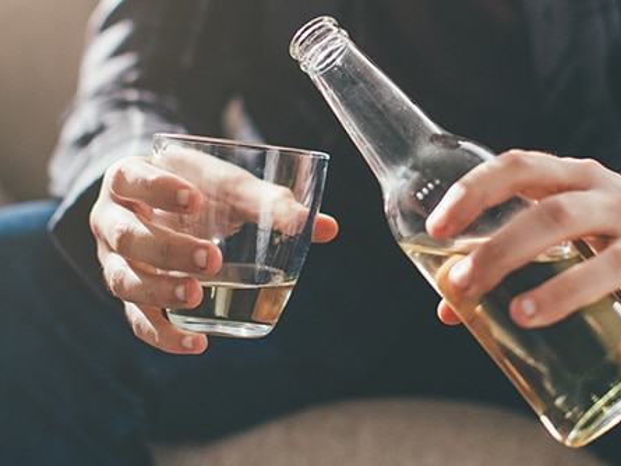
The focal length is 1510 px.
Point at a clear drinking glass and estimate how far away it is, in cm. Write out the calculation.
Location: (244, 226)
Endpoints: (243, 143), (246, 336)
Apparent size = √((246 − 243)² + (336 − 143)²) = 193 px
Physical size ≈ 9.0 cm
Distance from the camera = focal length × physical size ÷ apparent size = 1510 × 9.0 ÷ 193 = 70.4 cm
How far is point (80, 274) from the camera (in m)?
0.894
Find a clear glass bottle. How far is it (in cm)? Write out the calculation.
Location: (415, 189)
Endpoints: (306, 25), (620, 419)
Apparent size = √((620 − 306)² + (419 − 25)²) = 504 px
Physical size ≈ 22.5 cm
Distance from the camera = focal length × physical size ÷ apparent size = 1510 × 22.5 ÷ 504 = 67.4 cm
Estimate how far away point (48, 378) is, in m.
0.887
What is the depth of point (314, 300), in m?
0.962
